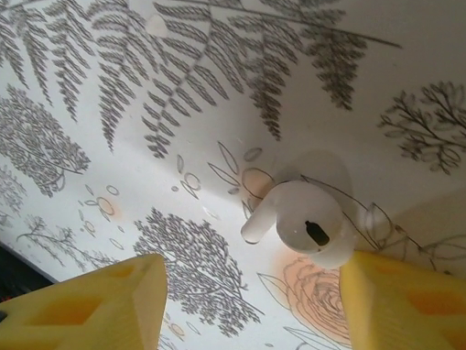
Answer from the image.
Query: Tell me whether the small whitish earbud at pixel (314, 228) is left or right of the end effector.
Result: right
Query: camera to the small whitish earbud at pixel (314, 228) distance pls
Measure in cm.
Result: 8.3 cm
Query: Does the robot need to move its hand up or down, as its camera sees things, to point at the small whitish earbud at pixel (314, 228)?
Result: up
